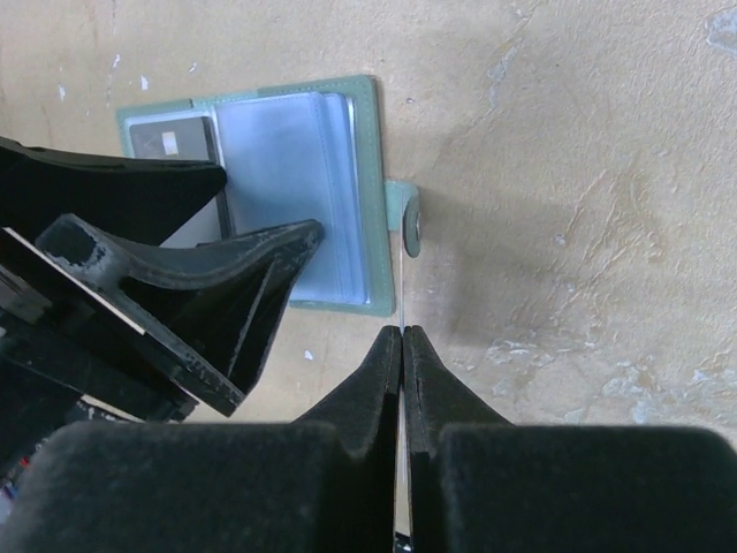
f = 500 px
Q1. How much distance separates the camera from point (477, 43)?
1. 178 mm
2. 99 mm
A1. 1

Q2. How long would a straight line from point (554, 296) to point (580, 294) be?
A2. 10 mm

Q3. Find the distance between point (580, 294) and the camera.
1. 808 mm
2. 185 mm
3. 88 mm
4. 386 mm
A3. 2

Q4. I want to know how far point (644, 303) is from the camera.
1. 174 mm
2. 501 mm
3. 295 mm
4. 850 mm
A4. 1

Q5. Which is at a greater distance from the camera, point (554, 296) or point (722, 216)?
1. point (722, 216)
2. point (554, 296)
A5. 2

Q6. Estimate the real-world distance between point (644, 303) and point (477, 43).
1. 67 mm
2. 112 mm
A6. 2

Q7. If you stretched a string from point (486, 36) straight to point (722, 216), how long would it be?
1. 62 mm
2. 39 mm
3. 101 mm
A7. 3

